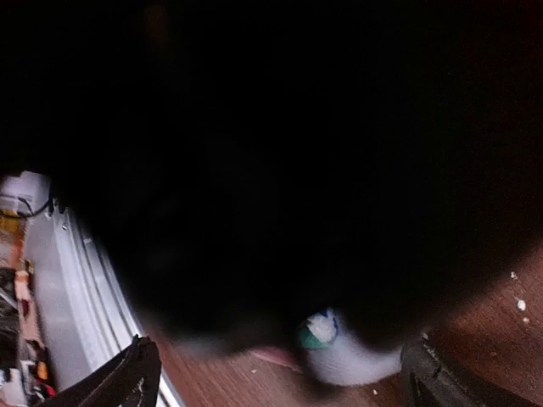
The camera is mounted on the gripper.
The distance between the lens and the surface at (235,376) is 138 millimetres.
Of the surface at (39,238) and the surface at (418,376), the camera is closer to the surface at (418,376).
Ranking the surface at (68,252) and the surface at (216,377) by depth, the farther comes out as the surface at (68,252).
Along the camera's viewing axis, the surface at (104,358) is 217 millimetres out.
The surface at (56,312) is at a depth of 317 millimetres.
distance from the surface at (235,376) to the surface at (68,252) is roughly 297 millimetres
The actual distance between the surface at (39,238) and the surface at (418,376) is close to 619 millimetres.
